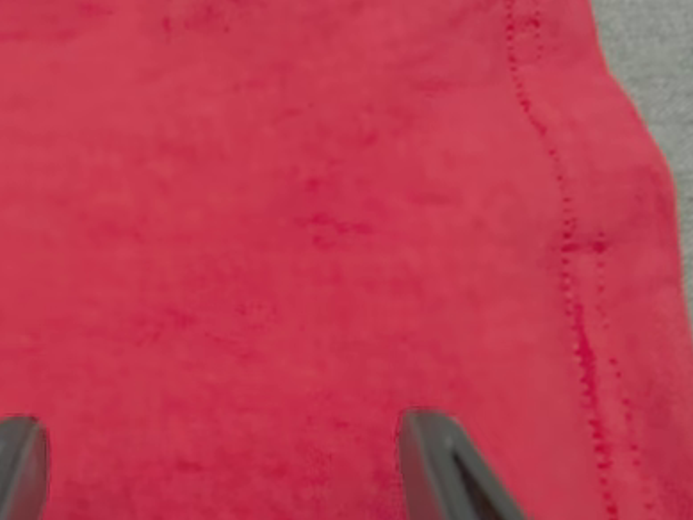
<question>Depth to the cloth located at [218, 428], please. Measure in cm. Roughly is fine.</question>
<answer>Around 12 centimeters</answer>
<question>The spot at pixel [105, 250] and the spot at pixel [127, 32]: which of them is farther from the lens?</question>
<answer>The spot at pixel [127, 32]</answer>
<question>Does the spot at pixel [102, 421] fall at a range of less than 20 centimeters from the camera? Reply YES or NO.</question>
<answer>YES</answer>
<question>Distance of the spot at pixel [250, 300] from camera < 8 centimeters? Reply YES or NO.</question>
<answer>NO</answer>
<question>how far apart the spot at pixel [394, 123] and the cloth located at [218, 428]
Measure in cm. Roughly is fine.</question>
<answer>Around 6 centimeters</answer>
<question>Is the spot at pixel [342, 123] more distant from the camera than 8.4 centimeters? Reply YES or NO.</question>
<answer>YES</answer>
